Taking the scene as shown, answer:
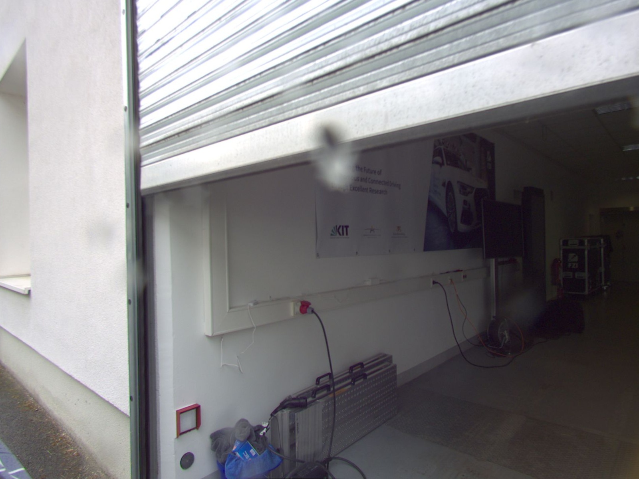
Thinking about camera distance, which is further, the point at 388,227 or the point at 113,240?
the point at 388,227

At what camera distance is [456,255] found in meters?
4.81

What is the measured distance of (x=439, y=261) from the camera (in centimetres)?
447

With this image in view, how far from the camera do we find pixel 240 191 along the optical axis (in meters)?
2.18

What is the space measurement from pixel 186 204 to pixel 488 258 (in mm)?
4644

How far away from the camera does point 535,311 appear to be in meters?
7.74

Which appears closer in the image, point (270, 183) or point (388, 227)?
point (270, 183)

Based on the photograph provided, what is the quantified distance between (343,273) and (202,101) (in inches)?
78.1

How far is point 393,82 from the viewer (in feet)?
3.48

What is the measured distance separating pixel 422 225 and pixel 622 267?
38.9 ft

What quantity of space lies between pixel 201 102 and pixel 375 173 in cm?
78

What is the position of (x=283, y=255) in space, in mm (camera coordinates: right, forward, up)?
(-244, 2691, -106)

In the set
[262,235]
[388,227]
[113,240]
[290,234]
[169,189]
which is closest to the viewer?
[169,189]

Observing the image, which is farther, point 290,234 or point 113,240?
point 290,234

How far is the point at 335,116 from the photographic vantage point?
117cm

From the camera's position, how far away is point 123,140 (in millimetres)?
2114

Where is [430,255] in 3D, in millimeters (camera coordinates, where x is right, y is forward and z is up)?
(1183, 4326, -162)

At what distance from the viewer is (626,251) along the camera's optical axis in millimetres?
12576

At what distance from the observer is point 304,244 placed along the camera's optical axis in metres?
2.85

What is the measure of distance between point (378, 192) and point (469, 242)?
441 centimetres

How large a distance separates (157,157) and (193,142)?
0.20 m

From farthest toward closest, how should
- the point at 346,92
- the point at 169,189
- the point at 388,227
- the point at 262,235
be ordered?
the point at 388,227 → the point at 262,235 → the point at 169,189 → the point at 346,92

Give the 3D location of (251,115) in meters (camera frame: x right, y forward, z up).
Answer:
(-0.25, 1.44, 0.44)
